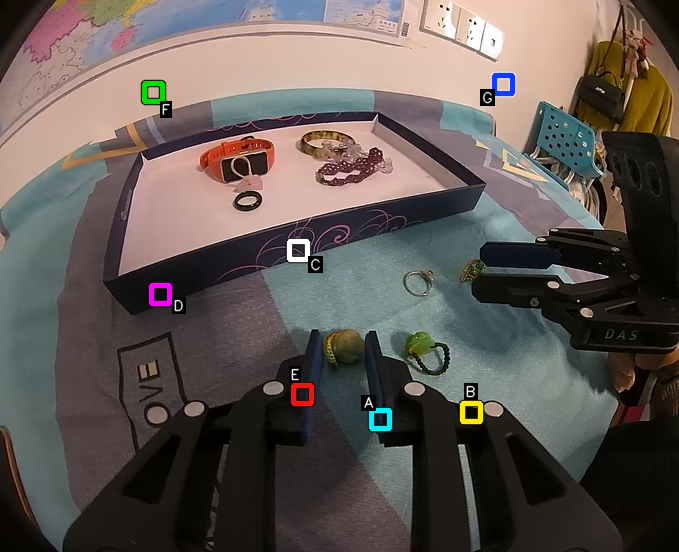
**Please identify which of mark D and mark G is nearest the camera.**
It's mark D.

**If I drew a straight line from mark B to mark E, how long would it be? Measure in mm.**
They're about 56 millimeters apart.

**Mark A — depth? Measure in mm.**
69 millimeters from the camera.

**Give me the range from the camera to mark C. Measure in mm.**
The depth is 154 millimeters.

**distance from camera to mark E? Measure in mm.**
Maybe 77 millimeters.

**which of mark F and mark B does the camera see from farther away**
I'd go with mark F.

